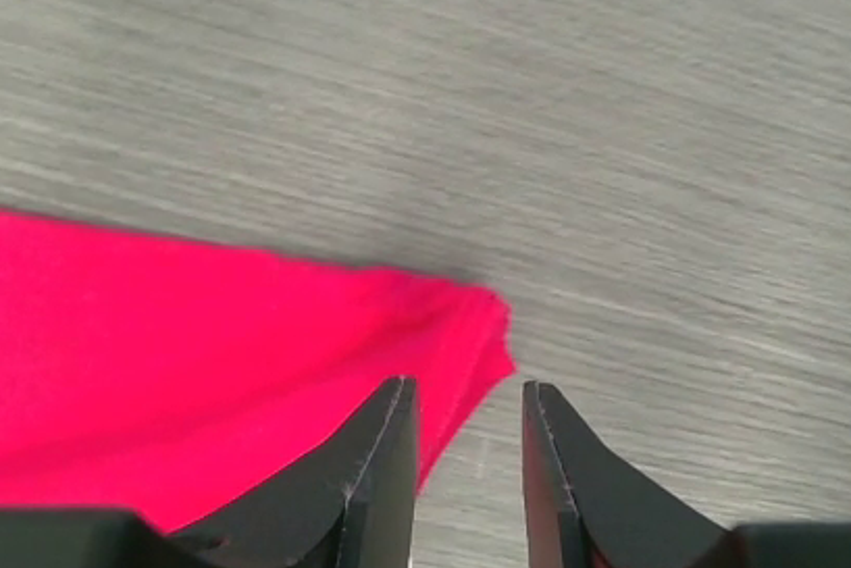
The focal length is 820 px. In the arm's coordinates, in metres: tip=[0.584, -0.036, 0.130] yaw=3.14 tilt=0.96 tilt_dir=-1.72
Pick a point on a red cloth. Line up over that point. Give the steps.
Red cloth: pixel (9, 356)
Spot straight below the gripper: (400, 385)
Gap right in the picture ≈ -0.112 m
Gap up in the picture ≈ 0.008 m
Picture right, in the arm's axes = (cos(yaw), sin(yaw)) = (cos(3.14), sin(3.14)) = (-1.000, 0.002)
Picture up, in the arm's axes = (-sin(yaw), cos(yaw)) = (-0.002, -1.000)
Move = gap right × picture right + gap up × picture up = -0.112 × (-1.000, 0.002) + 0.008 × (-0.002, -1.000) = (0.112, -0.008) m
Target = tip + move = (0.584, -0.036) + (0.112, -0.008) = (0.696, -0.044) m
Distance to move = √(0.112² + (-0.008)²) = 0.112 m
Lined up to begin with (within 0.02 m)? 0.112 ≥ 0.02, so no
